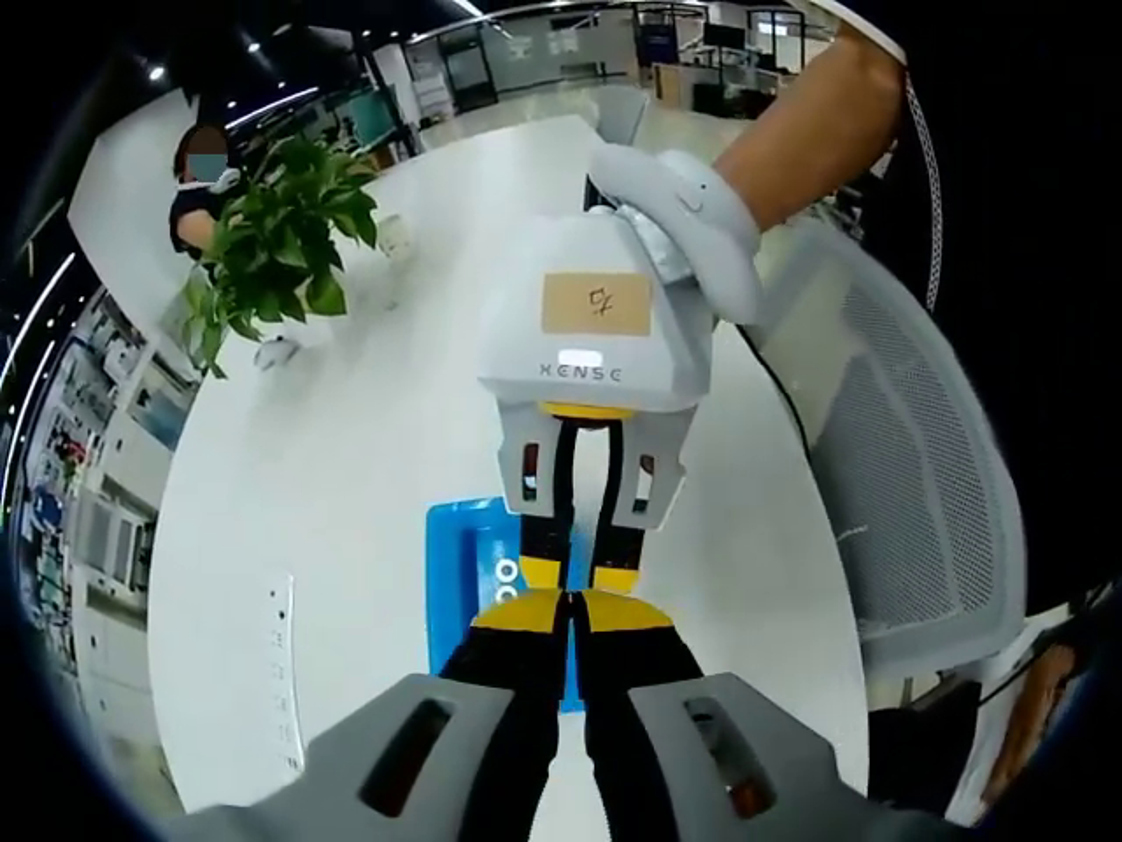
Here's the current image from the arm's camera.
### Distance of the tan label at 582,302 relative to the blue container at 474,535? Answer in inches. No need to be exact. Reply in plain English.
My estimate is 11 inches.

